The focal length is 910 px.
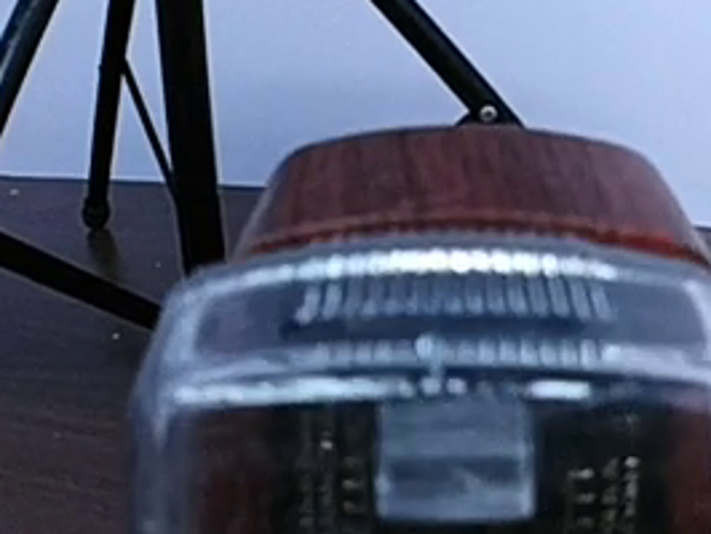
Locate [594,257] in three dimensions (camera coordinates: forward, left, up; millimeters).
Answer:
(63, -17, 1)

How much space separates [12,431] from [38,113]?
37.1 centimetres

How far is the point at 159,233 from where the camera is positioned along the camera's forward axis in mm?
579

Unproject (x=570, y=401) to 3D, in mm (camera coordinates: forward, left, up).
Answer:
(58, -14, -9)

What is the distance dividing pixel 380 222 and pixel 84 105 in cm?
65.1

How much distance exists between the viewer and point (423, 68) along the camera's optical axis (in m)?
0.584

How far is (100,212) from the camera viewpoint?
58.0 centimetres

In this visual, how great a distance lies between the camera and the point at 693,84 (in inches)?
21.04

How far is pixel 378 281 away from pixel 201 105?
30.9 centimetres

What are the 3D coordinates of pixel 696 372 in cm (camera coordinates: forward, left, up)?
(5.9, -2.3, -0.7)

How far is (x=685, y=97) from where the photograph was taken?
21.21 inches

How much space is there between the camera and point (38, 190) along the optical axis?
671mm

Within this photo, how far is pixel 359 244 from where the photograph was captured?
6.5 cm

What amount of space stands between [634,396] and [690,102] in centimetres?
53.1

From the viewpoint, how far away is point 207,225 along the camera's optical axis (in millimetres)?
378

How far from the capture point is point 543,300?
0.060 meters

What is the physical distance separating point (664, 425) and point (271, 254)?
0.031 meters

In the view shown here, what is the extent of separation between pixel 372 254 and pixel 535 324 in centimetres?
1.2
